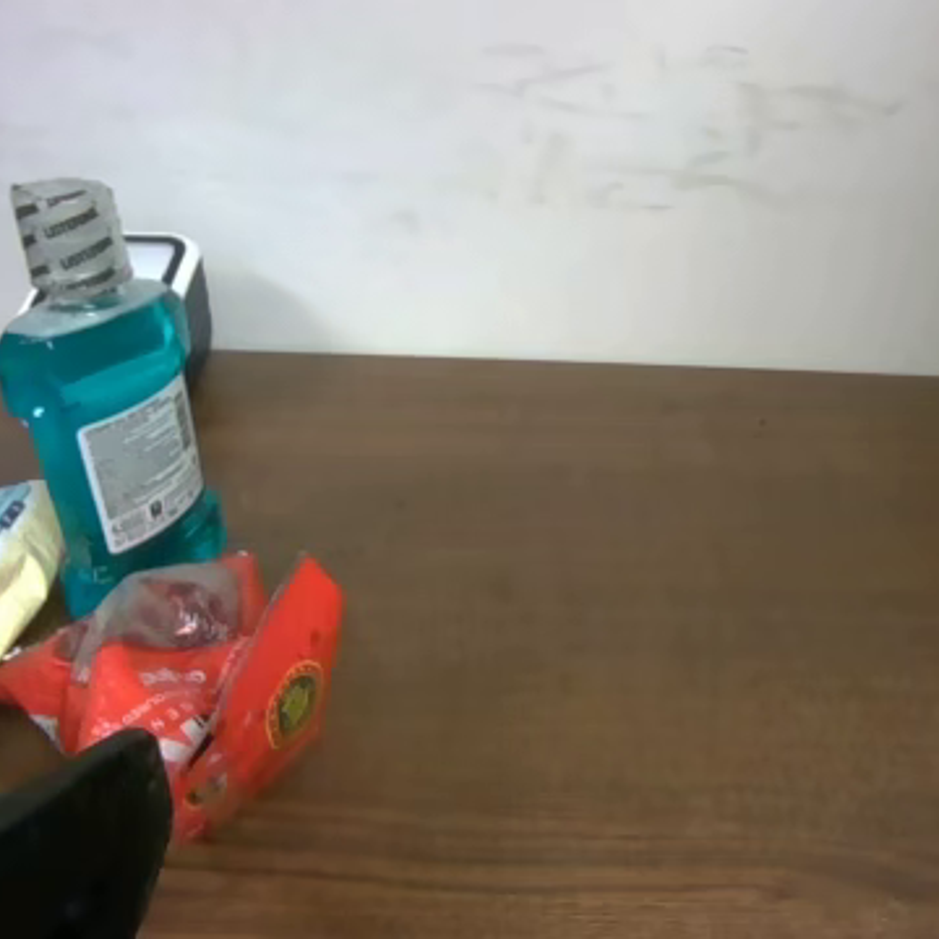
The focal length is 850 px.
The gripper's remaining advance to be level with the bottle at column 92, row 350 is 9 inches.
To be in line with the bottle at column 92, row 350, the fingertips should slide 7 inches to the left.
